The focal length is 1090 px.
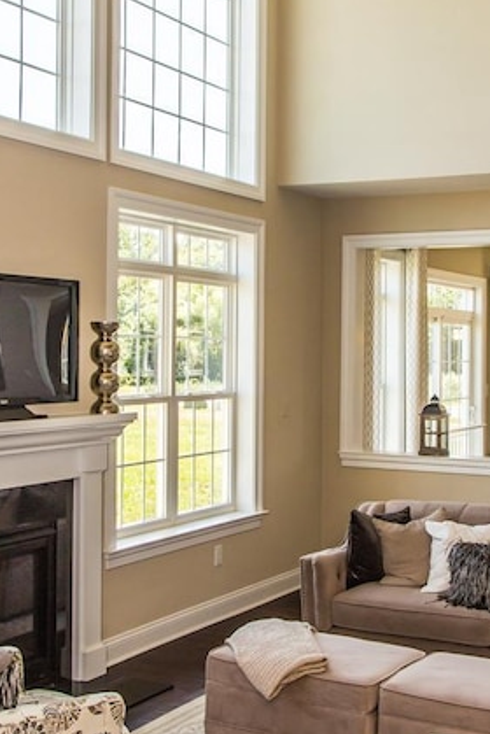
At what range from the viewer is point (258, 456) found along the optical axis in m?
7.11

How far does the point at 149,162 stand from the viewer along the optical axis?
5935 mm

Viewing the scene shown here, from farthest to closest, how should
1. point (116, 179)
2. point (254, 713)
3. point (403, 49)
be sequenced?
point (403, 49), point (116, 179), point (254, 713)

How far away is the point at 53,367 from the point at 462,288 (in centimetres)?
488

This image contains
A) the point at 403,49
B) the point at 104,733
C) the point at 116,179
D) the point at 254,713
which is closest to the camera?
the point at 104,733

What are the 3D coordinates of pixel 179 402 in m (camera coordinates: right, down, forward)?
(-0.39, 0.20, 6.50)

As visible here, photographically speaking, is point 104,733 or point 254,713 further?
point 254,713

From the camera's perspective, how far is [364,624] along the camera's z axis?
5322 millimetres

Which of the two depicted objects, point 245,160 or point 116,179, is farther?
point 245,160

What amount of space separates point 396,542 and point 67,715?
279cm

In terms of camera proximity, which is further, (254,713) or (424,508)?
(424,508)

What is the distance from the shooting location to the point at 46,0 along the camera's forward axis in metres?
5.38

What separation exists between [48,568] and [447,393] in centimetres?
466

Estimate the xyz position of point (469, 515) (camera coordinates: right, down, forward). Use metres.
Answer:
(1.18, 0.78, 5.73)

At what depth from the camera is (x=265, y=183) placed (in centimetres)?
713

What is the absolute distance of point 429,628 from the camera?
203 inches

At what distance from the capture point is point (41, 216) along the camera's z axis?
517cm

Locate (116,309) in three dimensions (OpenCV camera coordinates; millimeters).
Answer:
(-678, -308, 5773)

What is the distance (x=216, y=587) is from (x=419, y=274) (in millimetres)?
2984

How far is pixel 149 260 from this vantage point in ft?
20.4

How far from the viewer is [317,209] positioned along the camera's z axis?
7.90 metres

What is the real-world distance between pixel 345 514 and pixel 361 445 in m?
0.51

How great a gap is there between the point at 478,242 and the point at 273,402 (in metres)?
1.77
